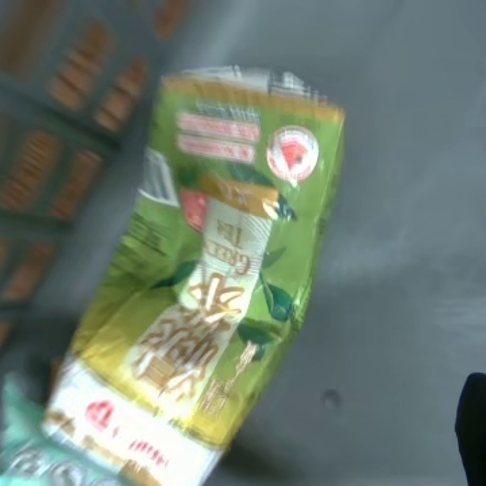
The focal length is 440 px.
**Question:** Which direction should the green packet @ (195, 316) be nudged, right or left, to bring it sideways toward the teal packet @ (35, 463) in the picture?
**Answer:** left

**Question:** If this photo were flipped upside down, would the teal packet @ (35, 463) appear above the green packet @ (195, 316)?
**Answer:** yes

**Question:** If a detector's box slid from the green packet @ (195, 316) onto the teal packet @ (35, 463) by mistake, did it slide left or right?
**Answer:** left

